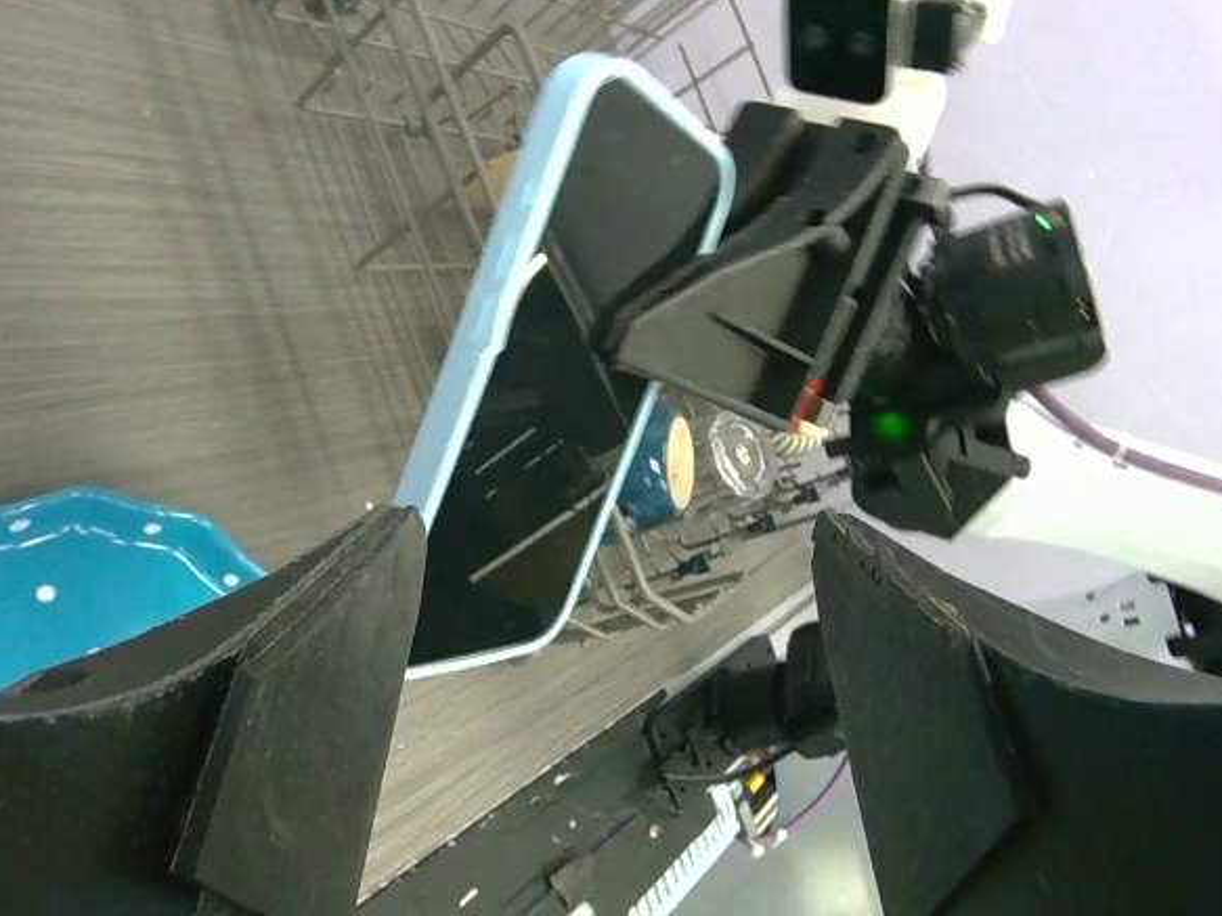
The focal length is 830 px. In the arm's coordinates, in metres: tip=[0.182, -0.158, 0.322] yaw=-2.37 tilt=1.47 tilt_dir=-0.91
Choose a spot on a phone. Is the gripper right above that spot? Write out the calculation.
Phone: pixel (571, 374)
Where the gripper would land: (33, 734)
Offset right in the image ≈ 0.016 m
Offset up in the image ≈ 0.054 m
Image right, in the arm's axes = (cos(yaw), sin(yaw)) = (cos(-2.37), sin(-2.37)) = (-0.717, -0.697)
Image up, in the arm's axes = (-sin(yaw), cos(yaw)) = (0.697, -0.717)
Move = offset right × image right + offset up × image up = 0.016 × (-0.717, -0.697) + 0.054 × (0.697, -0.717) = (0.026, -0.050) m
Target = tip + move = (0.182, -0.158) + (0.026, -0.050) = (0.208, -0.208) m
Length of the move = √(0.026² + (-0.050)²) = 0.056 m
Lined up (within 0.02 m)? 0.056 ≥ 0.02, so no
